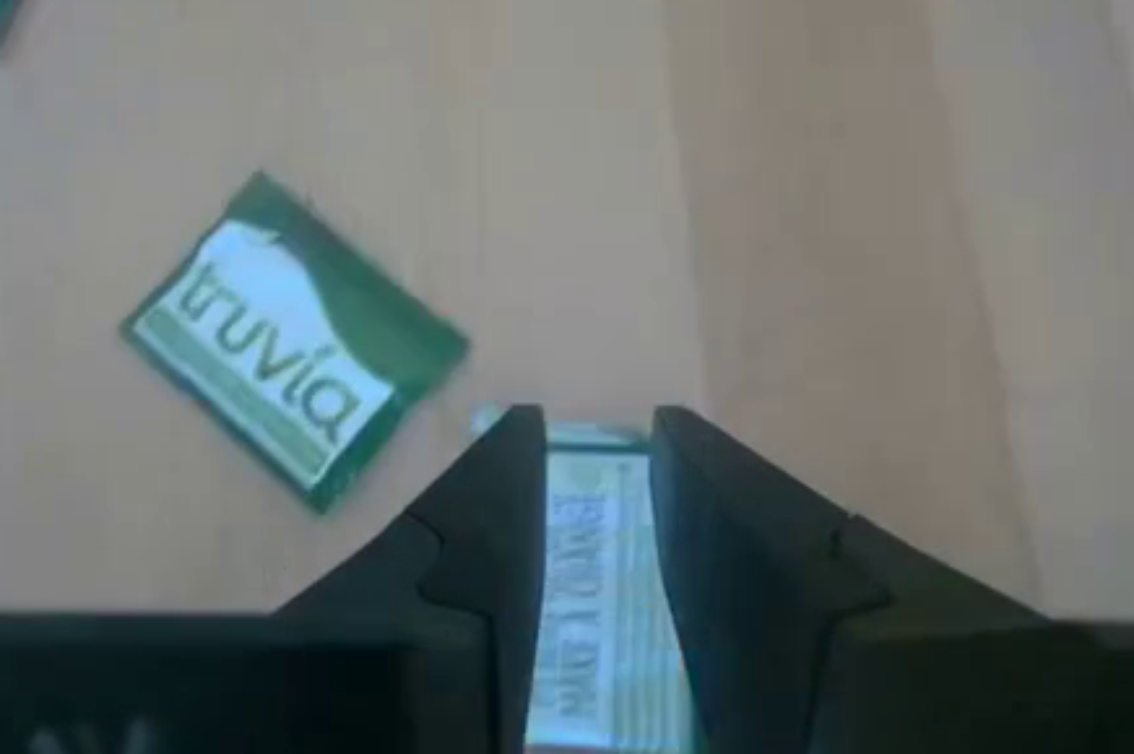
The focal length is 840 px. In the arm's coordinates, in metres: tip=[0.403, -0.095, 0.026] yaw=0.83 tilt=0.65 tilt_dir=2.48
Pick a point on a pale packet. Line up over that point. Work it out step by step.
Pale packet: pixel (594, 562)
Going straight down, the gripper lands at: (586, 490)
Offset right in the picture ≈ 0.001 m
Offset up in the picture ≈ -0.011 m
Picture right, in the arm's axes = (cos(yaw), sin(yaw)) = (cos(0.83), sin(0.83)) = (0.675, 0.738)
Picture up, in the arm's axes = (-sin(yaw), cos(yaw)) = (-0.738, 0.675)
Move = offset right × picture right + offset up × picture up = 0.001 × (0.675, 0.738) + (-0.011) × (-0.738, 0.675) = (0.009, -0.007) m
Goal = tip + move = (0.403, -0.095) + (0.009, -0.007) = (0.412, -0.102) m
Distance to move = √(0.009² + (-0.007)²) = 0.011 m
Lined up to begin with (within 0.02 m)? 0.011 < 0.02, so yes
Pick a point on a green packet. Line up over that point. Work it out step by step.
Green packet: pixel (297, 341)
Going straight down, the gripper lands at: (586, 490)
Offset right in the picture ≈ -0.051 m
Offset up in the picture ≈ 0.026 m
Picture right, in the arm's axes = (cos(yaw), sin(yaw)) = (cos(0.83), sin(0.83)) = (0.675, 0.738)
Picture up, in the arm's axes = (-sin(yaw), cos(yaw)) = (-0.738, 0.675)
Move = offset right × picture right + offset up × picture up = -0.051 × (0.675, 0.738) + 0.026 × (-0.738, 0.675) = (-0.054, -0.020) m
Goal = tip + move = (0.403, -0.095) + (-0.054, -0.020) = (0.349, -0.115) m
Distance to move = √((-0.054)² + (-0.020)²) = 0.058 m
Lined up to begin with (within 0.02 m)? 0.058 ≥ 0.02, so no
